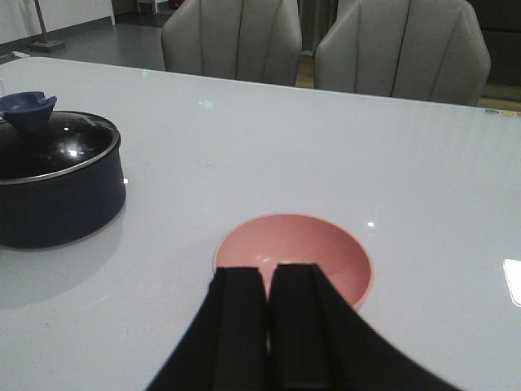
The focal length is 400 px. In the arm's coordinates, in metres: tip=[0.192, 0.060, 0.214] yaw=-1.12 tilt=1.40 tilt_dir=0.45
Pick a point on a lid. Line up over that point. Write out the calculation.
Lid: at (75, 138)
Spot straight below the gripper: (268, 296)
Offset right in the image ≈ -0.208 m
Offset up in the image ≈ 0.323 m
Image right, in the arm's axes = (cos(yaw), sin(yaw)) = (cos(-1.12), sin(-1.12)) = (0.436, -0.900)
Image up, in the arm's axes = (-sin(yaw), cos(yaw)) = (0.900, 0.436)
Move = offset right * image right + offset up * image up = -0.208 * (0.436, -0.900) + 0.323 * (0.900, 0.436) = (0.200, 0.328) m
New position = tip + move = (0.192, 0.060) + (0.200, 0.328) = (0.392, 0.388) m
Distance to move = sqrt(0.200^2 + 0.328^2) = 0.384 m
Lined up before the move (within 0.02 m)? 0.384 >= 0.02, so no
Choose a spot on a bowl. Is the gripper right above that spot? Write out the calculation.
Bowl: at (266, 240)
Spot straight below the gripper: (268, 296)
Offset right in the image ≈ 0.000 m
Offset up in the image ≈ 0.231 m
Image right, in the arm's axes = (cos(yaw), sin(yaw)) = (cos(-1.12), sin(-1.12)) = (0.436, -0.900)
Image up, in the arm's axes = (-sin(yaw), cos(yaw)) = (0.900, 0.436)
Move = offset right * image right + offset up * image up = 0.000 * (0.436, -0.900) + 0.231 * (0.900, 0.436) = (0.208, 0.101) m
New position = tip + move = (0.192, 0.060) + (0.208, 0.101) = (0.400, 0.161) m
Distance to move = sqrt(0.208^2 + 0.101^2) = 0.231 m
Lined up (within 0.02 m)? 0.231 >= 0.02, so no
